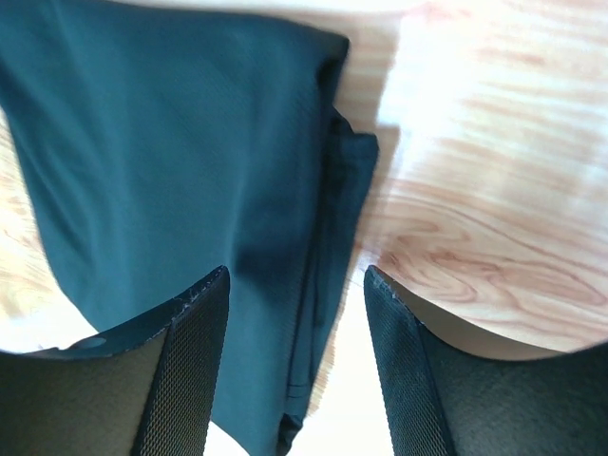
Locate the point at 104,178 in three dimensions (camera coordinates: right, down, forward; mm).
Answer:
(-111, -27, 207)

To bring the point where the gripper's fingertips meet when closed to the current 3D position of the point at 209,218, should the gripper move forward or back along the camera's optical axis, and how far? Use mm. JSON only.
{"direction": "forward", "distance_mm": 30}

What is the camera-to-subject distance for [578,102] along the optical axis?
3.99 inches

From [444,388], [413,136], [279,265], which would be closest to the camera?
[444,388]

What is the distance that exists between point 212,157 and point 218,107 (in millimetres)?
23

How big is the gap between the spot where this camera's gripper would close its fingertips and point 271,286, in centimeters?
1.5

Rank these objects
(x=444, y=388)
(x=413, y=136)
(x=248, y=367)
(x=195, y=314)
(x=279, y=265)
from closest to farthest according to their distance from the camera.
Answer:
(x=444, y=388), (x=195, y=314), (x=413, y=136), (x=279, y=265), (x=248, y=367)

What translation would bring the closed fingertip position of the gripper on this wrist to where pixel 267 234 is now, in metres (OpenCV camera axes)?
(-0.012, -0.017, 0.001)

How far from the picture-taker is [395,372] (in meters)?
0.10

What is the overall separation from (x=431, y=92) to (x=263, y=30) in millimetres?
63

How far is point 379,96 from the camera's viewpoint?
0.423 ft

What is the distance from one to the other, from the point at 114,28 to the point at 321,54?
0.342 feet

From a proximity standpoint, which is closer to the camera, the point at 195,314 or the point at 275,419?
the point at 195,314

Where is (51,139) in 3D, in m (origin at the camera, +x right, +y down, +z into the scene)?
(-0.146, -0.051, 0.215)

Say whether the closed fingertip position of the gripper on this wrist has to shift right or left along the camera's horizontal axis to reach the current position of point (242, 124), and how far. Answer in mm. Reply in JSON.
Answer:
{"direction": "left", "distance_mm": 22}

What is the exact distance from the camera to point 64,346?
0.36m

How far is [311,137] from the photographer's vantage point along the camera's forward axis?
13.0cm

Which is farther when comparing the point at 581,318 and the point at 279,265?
the point at 279,265

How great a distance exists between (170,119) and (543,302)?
0.548 feet

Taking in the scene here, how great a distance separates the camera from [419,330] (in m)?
0.09

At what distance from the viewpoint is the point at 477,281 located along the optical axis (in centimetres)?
13.2

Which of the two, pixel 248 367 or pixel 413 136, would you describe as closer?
pixel 413 136

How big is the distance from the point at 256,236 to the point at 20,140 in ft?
0.57

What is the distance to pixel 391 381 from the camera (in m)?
0.11

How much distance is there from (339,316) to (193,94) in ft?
0.39

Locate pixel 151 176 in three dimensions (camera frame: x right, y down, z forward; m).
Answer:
(-0.076, -0.026, 0.187)

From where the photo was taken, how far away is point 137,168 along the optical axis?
18.9 centimetres
